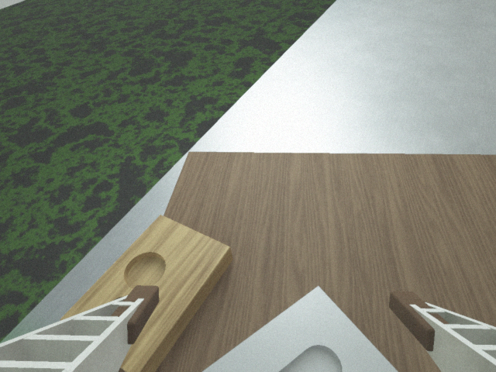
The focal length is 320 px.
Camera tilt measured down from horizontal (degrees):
45 deg
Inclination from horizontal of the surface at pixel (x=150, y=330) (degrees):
0 deg
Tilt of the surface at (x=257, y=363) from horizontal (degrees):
0 deg
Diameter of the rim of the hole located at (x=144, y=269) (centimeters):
4 cm
